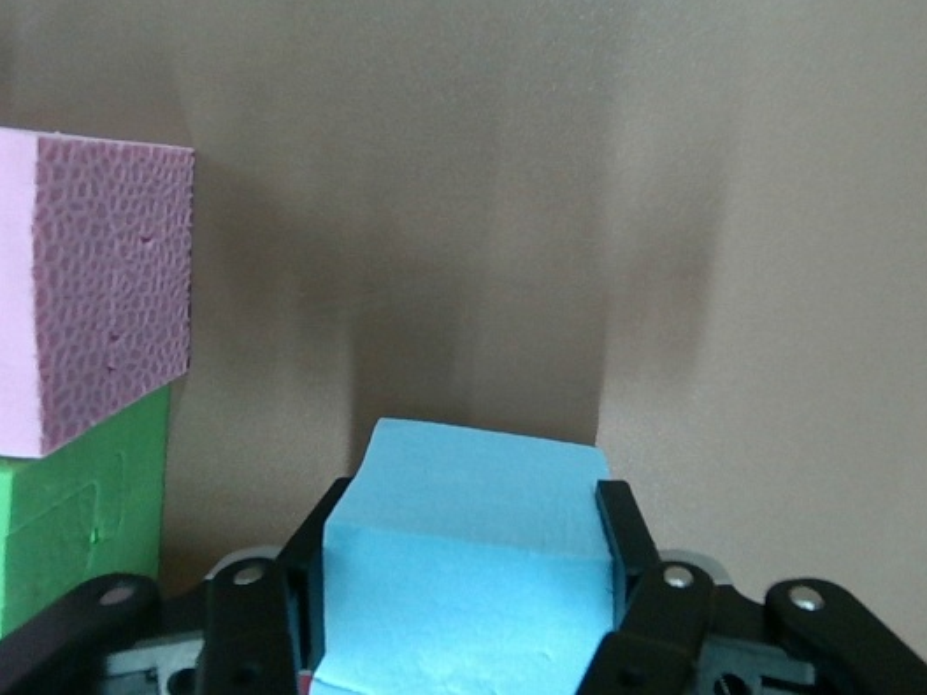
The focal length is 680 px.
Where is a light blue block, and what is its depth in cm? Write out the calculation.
Pixel: (469, 562)
Edges: (325, 557), (610, 557)
Size in the image = 610 - 325 = 285 px
Actual size ≈ 5.2 cm
Depth = focal length · actual size / size in the image = 680 · 5.2 / 285 = 12.4 cm
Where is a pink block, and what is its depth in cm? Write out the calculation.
Pixel: (71, 222)
Edges: (74, 137), (74, 436)
Size in the image = 436 - 137 = 299 px
Actual size ≈ 5.8 cm
Depth = focal length · actual size / size in the image = 680 · 5.8 / 299 = 13.2 cm
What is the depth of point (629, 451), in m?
0.188
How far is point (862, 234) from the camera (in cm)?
18.0
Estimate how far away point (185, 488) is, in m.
0.188
